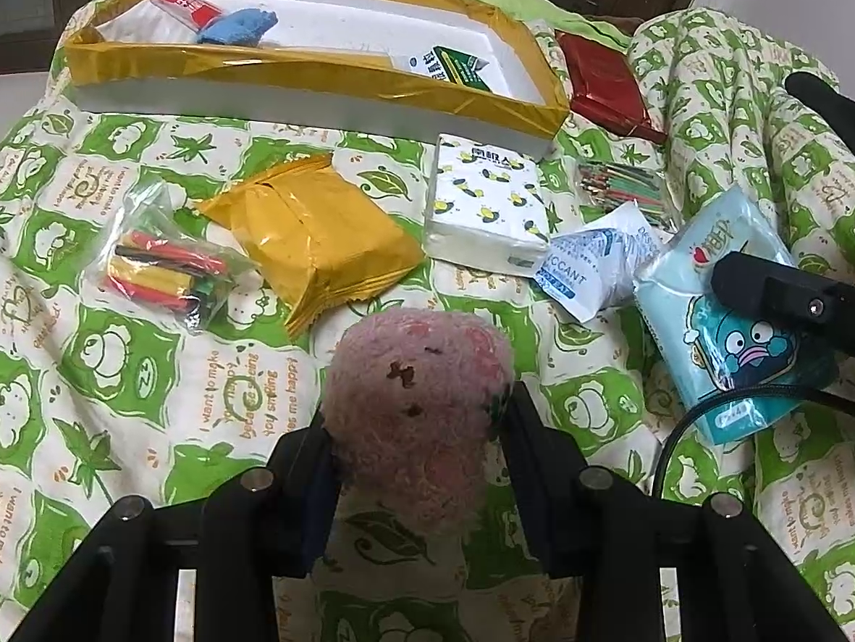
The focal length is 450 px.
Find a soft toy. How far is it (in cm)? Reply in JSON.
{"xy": [422, 398], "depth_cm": 9.5}
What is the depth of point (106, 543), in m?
0.052
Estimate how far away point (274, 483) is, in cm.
7.5
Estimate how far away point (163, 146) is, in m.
0.189
